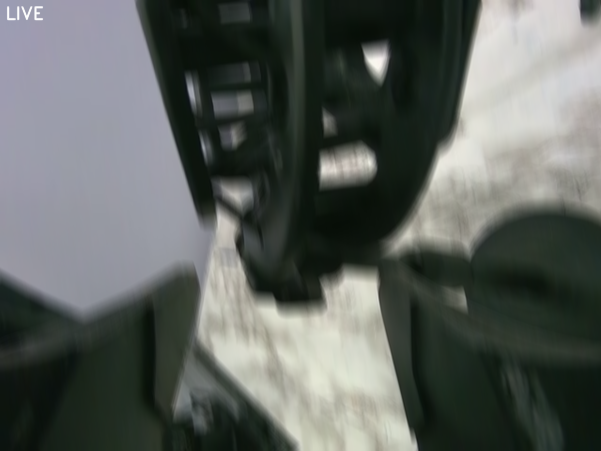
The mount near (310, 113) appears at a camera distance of 2.7 inches.
